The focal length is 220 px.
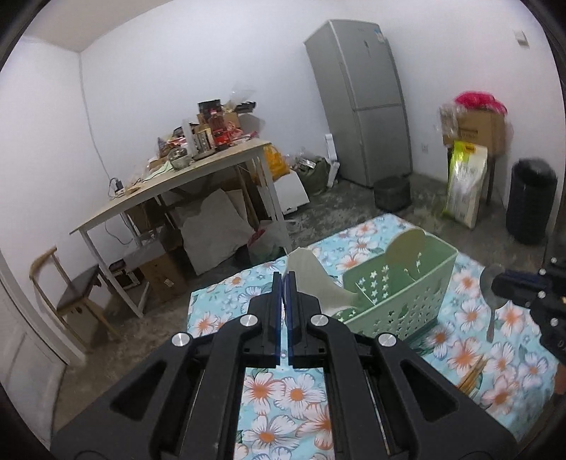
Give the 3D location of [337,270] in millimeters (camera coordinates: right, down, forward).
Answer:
(104, 88, 414)

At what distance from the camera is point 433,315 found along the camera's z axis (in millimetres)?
246

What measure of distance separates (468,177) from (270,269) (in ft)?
4.36

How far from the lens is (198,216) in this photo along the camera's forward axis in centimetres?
138.8

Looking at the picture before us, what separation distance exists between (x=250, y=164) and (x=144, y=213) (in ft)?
3.43

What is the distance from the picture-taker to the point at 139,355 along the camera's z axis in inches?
33.41

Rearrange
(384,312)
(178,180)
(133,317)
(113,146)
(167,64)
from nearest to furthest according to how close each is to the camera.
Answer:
(384,312) → (178,180) → (133,317) → (167,64) → (113,146)

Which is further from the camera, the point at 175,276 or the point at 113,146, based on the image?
the point at 113,146

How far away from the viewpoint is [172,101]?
170.5cm

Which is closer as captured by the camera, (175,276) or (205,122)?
(175,276)

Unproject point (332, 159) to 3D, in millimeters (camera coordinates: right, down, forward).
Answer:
(497, -685, 2150)

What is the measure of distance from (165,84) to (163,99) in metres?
0.17

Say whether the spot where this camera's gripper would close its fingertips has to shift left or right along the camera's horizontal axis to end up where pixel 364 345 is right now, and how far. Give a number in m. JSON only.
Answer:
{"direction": "right", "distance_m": 0.030}

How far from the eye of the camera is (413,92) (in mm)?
1530

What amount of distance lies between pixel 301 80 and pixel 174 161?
1634 mm

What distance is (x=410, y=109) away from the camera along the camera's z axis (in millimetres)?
1692

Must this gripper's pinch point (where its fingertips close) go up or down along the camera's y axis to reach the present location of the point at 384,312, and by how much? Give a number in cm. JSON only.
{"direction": "down", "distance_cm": 5.0}

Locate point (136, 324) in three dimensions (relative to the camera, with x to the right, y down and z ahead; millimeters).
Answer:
(-974, 652, 1079)

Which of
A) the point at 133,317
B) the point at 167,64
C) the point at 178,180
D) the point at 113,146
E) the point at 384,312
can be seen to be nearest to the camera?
the point at 384,312

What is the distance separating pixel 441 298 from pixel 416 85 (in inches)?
83.87

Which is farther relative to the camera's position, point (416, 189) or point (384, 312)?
point (416, 189)

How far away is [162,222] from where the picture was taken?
4.547 ft

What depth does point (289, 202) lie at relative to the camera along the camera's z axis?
1.83 m

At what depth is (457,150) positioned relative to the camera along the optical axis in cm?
103.8

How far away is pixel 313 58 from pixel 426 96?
1.16 m

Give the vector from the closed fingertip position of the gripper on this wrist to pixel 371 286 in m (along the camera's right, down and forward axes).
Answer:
(0.109, 0.040, 0.118)

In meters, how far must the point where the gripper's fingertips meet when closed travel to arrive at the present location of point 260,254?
1.20
